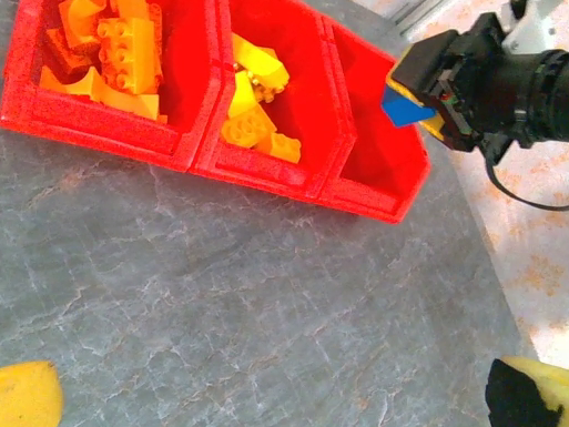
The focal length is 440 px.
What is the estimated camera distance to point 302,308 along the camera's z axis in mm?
364

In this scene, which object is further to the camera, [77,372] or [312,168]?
[312,168]

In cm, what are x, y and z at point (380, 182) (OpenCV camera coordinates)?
(10.2, -3.3, 46.9)

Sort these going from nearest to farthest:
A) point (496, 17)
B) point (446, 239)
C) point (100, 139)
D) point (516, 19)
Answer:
point (100, 139), point (496, 17), point (516, 19), point (446, 239)

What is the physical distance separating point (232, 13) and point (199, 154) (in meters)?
0.164

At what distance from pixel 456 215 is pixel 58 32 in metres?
0.522

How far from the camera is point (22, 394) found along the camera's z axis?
7.9 centimetres

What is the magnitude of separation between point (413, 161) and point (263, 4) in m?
0.208

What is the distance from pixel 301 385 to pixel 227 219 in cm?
14.1

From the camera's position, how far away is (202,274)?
0.315 meters

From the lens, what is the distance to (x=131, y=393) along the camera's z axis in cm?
25.2

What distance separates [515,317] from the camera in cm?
62.2

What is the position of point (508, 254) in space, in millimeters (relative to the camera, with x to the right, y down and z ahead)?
(337, 62, 667)

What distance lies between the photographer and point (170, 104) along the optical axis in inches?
12.68

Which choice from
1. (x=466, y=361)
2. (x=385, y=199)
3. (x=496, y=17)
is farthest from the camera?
(x=466, y=361)

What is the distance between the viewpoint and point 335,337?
375 mm

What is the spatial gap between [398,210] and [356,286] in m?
0.089

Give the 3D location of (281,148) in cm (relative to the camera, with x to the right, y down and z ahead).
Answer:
(-0.3, -5.6, 37.8)

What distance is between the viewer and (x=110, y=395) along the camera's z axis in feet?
0.800

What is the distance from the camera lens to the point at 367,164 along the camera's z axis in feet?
1.596

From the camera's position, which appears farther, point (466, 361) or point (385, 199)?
point (466, 361)

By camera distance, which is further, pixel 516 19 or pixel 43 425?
pixel 516 19

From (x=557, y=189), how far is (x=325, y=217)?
0.393m
